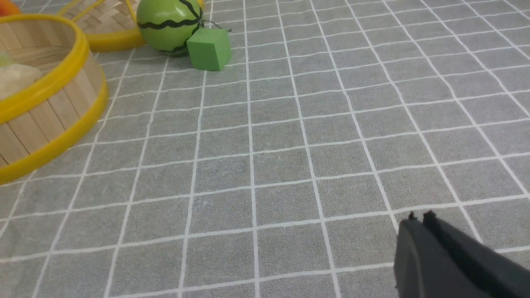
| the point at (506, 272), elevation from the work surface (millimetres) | 138 |
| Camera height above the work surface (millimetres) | 219 |
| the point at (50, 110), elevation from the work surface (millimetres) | 40 |
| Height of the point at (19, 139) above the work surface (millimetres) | 31 |
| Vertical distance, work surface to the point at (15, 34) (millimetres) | 49 |
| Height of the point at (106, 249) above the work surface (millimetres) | 0 |
